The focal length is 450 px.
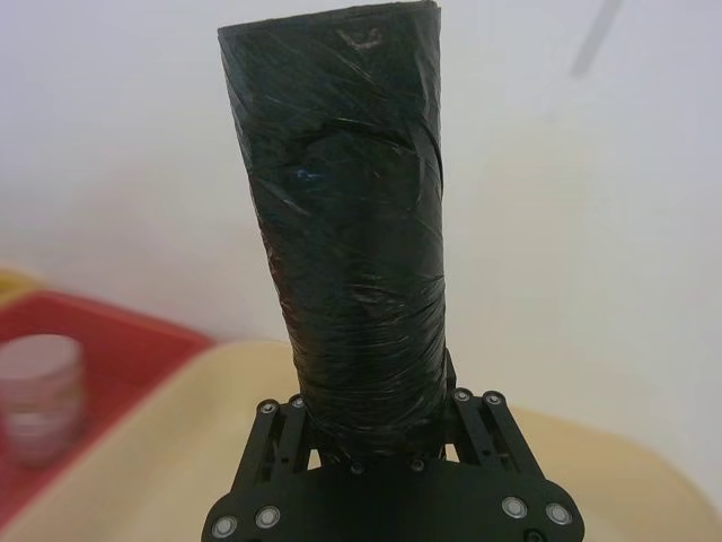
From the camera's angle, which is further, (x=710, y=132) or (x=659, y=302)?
(x=659, y=302)

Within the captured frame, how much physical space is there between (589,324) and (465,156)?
0.450 feet

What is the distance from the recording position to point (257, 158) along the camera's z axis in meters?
0.092

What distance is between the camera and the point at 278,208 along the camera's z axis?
9.6 centimetres

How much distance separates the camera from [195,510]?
0.294 meters

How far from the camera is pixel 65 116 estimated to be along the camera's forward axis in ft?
1.111

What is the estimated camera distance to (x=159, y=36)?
0.295m

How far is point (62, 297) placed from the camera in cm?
38.5

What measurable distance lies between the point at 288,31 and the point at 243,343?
0.297 metres

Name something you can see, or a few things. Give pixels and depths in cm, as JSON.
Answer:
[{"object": "garbage bag", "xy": [350, 248], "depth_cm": 9.7}, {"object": "red bin", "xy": [114, 338], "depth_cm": 37.3}, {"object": "cream tray", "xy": [169, 451], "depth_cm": 29.9}, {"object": "pinkish jar", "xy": [40, 395], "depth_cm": 28.2}]

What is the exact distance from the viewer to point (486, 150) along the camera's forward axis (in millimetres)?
267

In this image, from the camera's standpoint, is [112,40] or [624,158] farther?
[112,40]

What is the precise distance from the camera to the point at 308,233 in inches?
3.80

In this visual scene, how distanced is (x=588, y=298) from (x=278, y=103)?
26.2 centimetres

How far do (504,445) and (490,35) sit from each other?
216 mm

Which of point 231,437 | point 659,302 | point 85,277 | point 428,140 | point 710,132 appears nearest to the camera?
point 428,140

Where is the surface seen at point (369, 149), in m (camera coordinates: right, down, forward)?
(0.002, -0.024, 0.088)

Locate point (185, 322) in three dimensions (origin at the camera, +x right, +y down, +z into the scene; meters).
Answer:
(-0.147, 0.043, 0.378)
